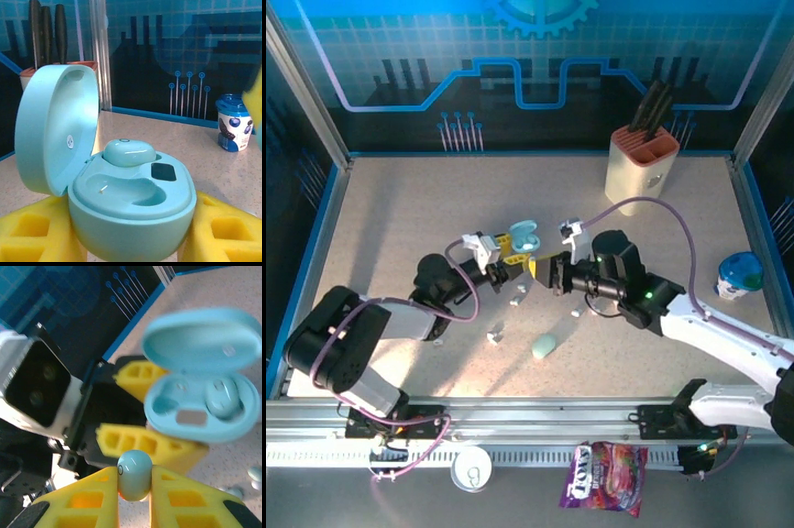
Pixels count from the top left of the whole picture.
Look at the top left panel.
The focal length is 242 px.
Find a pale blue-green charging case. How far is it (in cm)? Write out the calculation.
Location: (132, 209)
Edges: (24, 91), (176, 249)
Span in the image = sqrt((176 - 24)**2 + (249 - 91)**2) = 219 px
Real span ~ 5.7 cm
Distance from the camera = focal length * real span / span in the image = 242 * 5.7 / 219 = 6.3 cm
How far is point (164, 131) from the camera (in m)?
0.65
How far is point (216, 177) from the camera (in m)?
0.45
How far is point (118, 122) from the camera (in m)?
0.72
